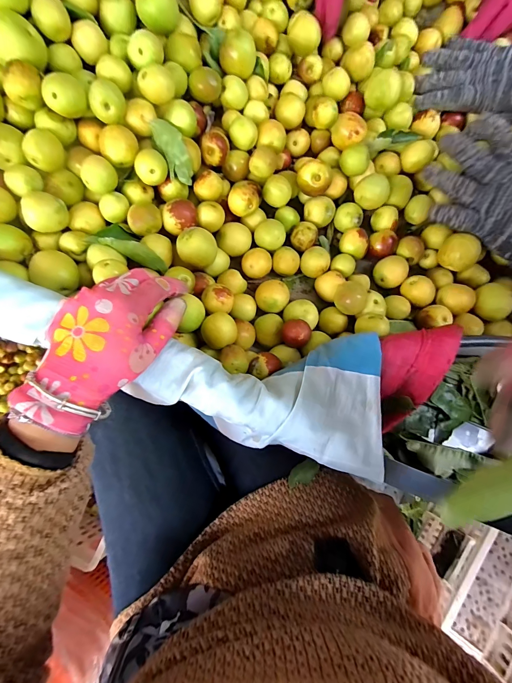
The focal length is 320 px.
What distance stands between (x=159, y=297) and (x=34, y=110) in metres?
0.23

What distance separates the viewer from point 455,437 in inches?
13.90

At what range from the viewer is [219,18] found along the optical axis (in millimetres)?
364

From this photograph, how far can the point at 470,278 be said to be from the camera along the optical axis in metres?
0.38

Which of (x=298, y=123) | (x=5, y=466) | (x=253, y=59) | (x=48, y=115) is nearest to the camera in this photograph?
(x=5, y=466)

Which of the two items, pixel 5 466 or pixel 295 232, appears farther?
pixel 295 232

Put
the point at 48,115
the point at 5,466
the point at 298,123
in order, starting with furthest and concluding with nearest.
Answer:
the point at 298,123 > the point at 48,115 > the point at 5,466

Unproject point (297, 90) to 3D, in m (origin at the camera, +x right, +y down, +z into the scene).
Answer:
(0.055, -0.332, 0.417)

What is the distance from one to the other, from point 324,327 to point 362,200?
16.4 centimetres

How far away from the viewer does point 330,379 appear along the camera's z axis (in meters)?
0.28

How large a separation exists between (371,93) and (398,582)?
568 mm

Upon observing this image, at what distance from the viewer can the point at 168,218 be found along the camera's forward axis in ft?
1.09

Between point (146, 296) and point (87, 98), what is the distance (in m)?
0.21

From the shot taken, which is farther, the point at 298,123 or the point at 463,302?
the point at 298,123

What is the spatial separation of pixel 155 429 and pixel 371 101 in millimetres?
488

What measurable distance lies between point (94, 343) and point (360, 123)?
1.247 feet

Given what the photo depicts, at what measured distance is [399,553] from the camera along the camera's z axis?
35.9 cm

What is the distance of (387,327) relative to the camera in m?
0.33

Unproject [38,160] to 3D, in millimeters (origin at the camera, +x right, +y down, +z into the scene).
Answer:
(-211, -176, 306)

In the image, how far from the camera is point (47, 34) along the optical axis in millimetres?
297

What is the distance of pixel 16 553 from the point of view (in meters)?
0.21

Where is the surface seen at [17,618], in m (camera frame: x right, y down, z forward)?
(-0.163, 0.188, 0.215)
